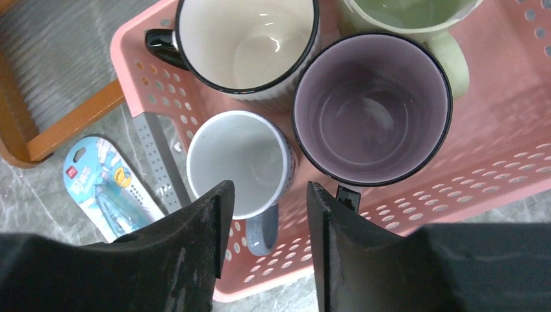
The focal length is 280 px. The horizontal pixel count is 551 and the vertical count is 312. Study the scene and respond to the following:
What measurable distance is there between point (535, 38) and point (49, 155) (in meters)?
0.470

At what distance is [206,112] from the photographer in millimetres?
272

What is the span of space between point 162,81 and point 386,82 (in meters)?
0.177

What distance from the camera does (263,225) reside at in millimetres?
192

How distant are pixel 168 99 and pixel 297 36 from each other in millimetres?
123

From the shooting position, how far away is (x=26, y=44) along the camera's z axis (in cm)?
32.2

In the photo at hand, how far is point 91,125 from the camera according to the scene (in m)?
0.307

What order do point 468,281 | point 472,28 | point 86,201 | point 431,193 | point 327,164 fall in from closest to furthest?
point 468,281 → point 327,164 → point 431,193 → point 472,28 → point 86,201

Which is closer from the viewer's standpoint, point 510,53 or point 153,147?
point 153,147

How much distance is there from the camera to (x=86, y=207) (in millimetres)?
307

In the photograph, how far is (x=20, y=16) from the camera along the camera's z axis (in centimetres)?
32.2

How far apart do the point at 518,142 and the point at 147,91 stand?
28.7cm

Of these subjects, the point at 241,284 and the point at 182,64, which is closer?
the point at 241,284

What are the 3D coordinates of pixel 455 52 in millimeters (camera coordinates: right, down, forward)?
(101, -59, 161)

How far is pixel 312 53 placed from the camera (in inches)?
6.53

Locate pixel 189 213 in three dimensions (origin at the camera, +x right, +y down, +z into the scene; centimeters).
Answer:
(-3.2, 2.0, 9.7)

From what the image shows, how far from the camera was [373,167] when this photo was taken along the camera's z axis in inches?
8.96

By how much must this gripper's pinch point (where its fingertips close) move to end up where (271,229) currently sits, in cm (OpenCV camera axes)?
(0.0, 3.5, 5.3)

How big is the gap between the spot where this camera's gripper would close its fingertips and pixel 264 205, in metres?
0.026

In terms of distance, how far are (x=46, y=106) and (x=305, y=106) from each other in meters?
0.314

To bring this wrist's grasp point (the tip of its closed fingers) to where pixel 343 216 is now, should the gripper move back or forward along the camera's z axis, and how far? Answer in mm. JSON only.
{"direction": "back", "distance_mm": 55}

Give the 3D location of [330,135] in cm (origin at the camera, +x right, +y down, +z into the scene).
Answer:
(4.3, -1.6, 24.1)

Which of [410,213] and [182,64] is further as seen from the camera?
[182,64]

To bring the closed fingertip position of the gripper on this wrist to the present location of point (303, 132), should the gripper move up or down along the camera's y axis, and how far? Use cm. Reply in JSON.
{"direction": "up", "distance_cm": 3.2}

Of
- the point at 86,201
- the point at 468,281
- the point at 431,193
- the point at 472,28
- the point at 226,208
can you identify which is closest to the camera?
the point at 468,281

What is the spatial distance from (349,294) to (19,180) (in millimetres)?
422

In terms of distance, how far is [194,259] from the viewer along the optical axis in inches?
3.31
